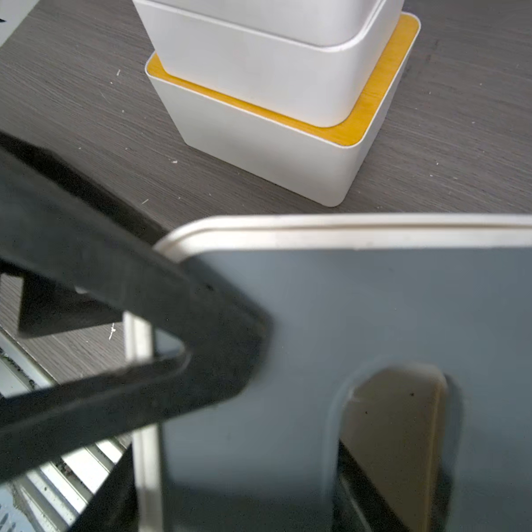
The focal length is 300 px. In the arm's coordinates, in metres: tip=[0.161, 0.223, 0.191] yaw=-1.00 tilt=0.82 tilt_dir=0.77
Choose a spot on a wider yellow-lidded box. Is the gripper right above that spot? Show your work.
Wider yellow-lidded box: at (369, 115)
Spot straight below the gripper: (290, 402)
Error right in the picture ≈ 0.073 m
Error up in the picture ≈ 0.185 m
Picture right, in the arm's axes = (cos(yaw), sin(yaw)) = (cos(-1.00), sin(-1.00)) = (0.540, -0.841)
Picture up, in the arm's axes = (-sin(yaw), cos(yaw)) = (0.841, 0.540)
Move = error right * picture right + error up * picture up = 0.073 * (0.540, -0.841) + 0.185 * (0.841, 0.540) = (0.195, 0.039) m
New position = tip + move = (0.161, 0.223) + (0.195, 0.039) = (0.356, 0.262) m
Length of the move = sqrt(0.195^2 + 0.039^2) = 0.199 m
Lined up (within 0.02 m)? 0.199 >= 0.02, so no
